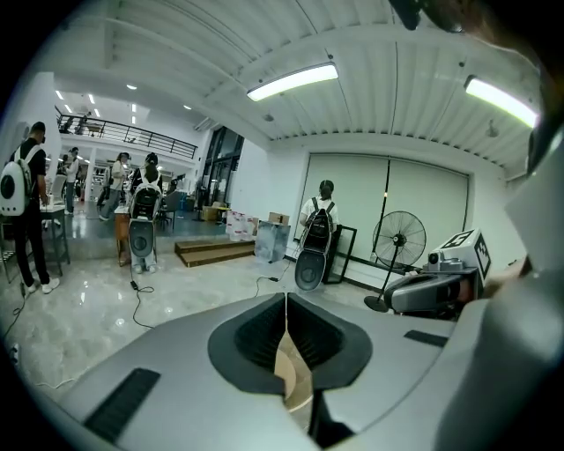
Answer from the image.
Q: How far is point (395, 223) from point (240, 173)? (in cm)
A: Just about 420.8 cm.
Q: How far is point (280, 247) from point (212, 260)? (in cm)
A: Just about 138.4 cm.
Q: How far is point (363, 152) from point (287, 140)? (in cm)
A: Just about 180.1 cm.
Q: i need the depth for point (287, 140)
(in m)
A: 2.990 m, roughly.
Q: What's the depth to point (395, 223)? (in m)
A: Its depth is about 1.525 m.
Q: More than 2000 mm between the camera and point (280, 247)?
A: Yep
